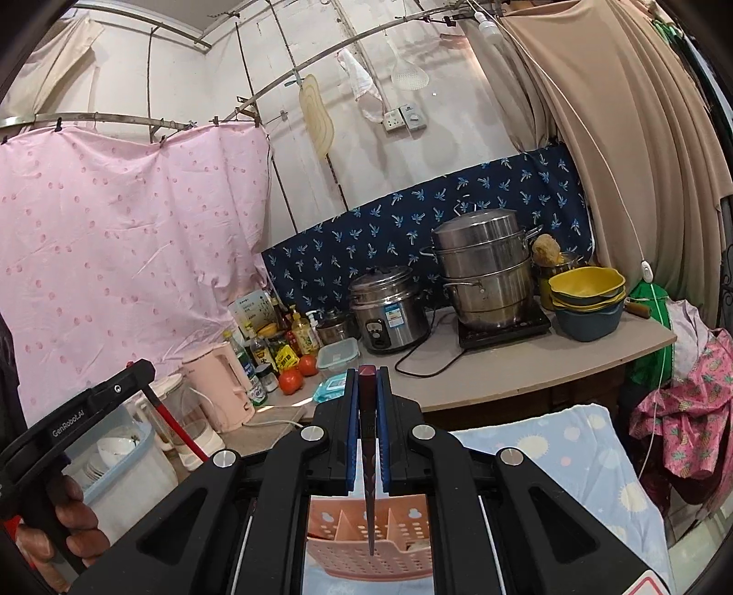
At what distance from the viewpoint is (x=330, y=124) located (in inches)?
34.02

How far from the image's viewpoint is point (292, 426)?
0.693m

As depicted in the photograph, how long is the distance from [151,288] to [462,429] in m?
1.014

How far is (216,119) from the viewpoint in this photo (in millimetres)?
941

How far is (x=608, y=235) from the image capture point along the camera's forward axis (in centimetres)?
74.0

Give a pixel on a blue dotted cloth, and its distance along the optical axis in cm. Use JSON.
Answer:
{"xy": [573, 458], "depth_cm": 34.3}

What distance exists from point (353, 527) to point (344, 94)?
1.511 m

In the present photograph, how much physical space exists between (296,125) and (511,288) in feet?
3.992

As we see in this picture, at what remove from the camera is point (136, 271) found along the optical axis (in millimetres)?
676

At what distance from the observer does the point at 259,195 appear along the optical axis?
122.3 cm

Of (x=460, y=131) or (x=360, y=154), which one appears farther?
(x=360, y=154)

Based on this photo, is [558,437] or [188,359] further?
[188,359]

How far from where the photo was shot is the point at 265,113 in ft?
3.812

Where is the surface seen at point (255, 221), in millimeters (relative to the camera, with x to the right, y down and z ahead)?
(-533, -407, 1226)

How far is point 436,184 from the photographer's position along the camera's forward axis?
1.000 metres

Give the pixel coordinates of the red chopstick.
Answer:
(177, 430)

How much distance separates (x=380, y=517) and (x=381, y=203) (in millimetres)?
1047

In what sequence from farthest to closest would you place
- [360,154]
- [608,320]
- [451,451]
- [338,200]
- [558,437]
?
1. [338,200]
2. [360,154]
3. [608,320]
4. [558,437]
5. [451,451]

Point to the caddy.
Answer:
(367, 540)

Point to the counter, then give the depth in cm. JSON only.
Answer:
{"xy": [527, 371], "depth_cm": 60.0}

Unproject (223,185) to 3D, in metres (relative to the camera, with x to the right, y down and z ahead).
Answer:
(-0.627, -0.531, 1.033)
